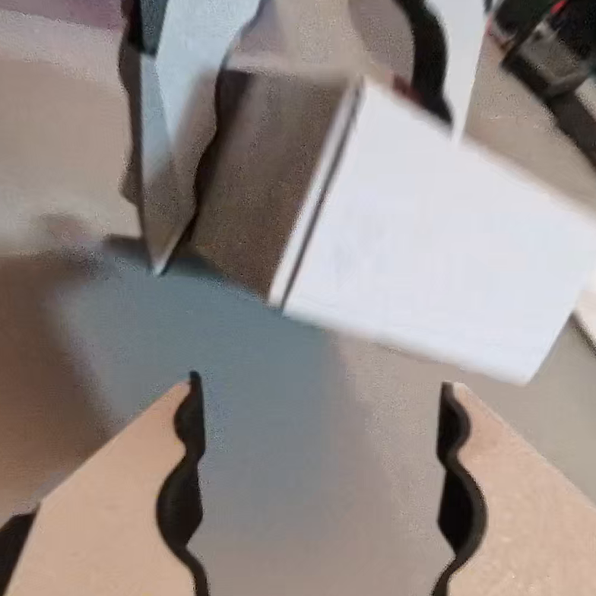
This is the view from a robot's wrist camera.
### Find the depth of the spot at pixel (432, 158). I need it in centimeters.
about 16.0 cm

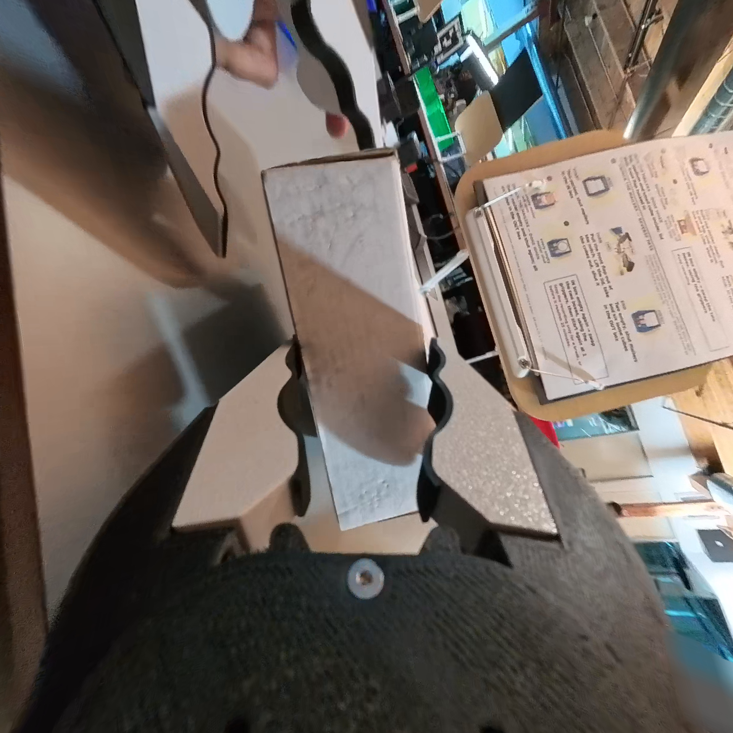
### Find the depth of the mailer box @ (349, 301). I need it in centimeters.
about 12.3 cm

